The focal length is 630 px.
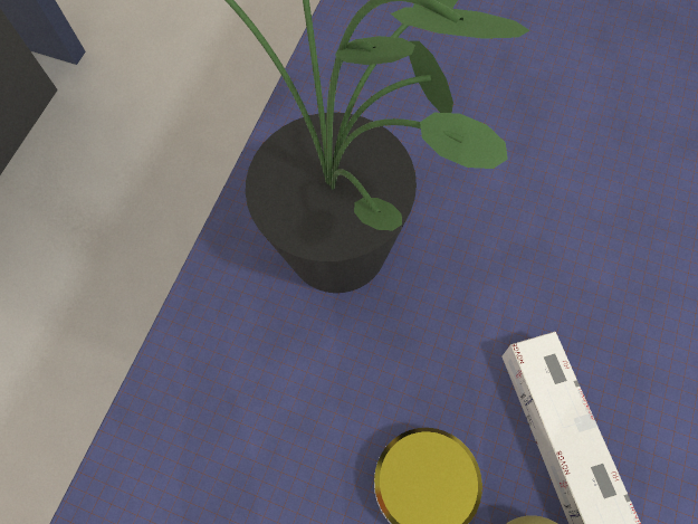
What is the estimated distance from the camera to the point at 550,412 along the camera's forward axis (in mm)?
510

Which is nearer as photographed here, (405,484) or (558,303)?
(405,484)

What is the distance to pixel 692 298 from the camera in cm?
58.6

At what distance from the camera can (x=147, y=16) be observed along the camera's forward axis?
72.02 inches

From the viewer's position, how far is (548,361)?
0.526 meters

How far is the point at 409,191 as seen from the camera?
499 mm

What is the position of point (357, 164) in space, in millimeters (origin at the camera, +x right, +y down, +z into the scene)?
(7, -79, 510)

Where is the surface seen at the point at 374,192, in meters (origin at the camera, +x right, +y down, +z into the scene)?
(0.020, -0.055, 0.500)

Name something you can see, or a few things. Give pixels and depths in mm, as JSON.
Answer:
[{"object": "can", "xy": [428, 484], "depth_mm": 496}, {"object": "box", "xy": [580, 464], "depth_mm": 493}]

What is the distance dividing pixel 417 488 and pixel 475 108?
395 millimetres

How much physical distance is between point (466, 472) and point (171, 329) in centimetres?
29.3

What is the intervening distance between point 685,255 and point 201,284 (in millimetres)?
462

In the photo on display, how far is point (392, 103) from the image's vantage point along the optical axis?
68.3 cm

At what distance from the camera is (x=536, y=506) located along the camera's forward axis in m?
0.520

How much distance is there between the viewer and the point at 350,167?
0.510 meters

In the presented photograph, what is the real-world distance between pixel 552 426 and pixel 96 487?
1.259ft
